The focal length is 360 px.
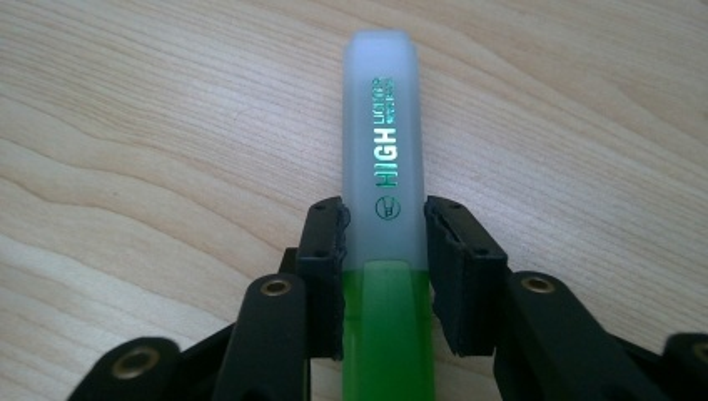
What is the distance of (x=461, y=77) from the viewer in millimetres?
140

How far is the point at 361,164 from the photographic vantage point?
9.4cm

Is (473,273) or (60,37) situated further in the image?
(60,37)

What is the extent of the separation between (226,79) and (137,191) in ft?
0.175

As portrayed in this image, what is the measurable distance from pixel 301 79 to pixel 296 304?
4.01 inches

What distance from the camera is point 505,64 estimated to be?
0.142 metres

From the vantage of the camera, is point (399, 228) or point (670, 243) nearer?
point (399, 228)

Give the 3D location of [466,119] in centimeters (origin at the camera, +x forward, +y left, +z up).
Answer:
(13.5, -4.2, 3.0)

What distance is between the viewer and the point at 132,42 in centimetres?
14.8

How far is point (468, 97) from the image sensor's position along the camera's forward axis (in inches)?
5.41

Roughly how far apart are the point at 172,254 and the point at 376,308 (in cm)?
7.5

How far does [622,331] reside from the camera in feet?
0.365

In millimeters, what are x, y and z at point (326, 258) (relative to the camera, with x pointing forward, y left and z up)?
(71, 5, -11)

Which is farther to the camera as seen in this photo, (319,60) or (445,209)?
(319,60)

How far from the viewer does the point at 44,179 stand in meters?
0.129

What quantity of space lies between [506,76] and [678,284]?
9.1 cm

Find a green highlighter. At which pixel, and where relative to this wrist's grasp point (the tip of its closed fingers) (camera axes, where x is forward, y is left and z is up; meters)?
(383, 208), offset (-0.022, 0.001, 0.005)

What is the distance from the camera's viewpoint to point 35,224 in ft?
0.406
